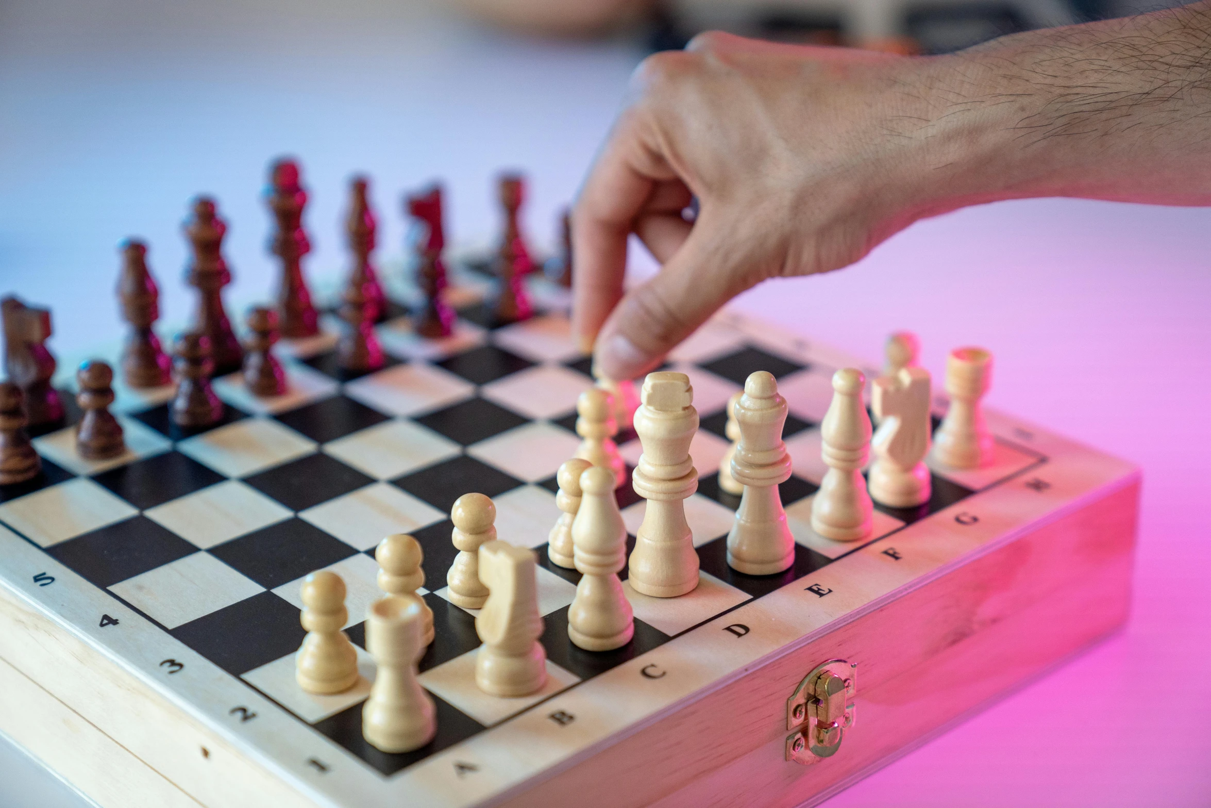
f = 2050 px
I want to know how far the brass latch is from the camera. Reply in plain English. Along the camera's viewing axis, the brass latch is 25.3 inches out.
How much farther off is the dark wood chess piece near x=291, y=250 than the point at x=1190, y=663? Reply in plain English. The extra depth of the dark wood chess piece near x=291, y=250 over the point at x=1190, y=663 is 5.5 inches.
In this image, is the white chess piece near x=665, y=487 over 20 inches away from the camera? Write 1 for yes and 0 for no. 1
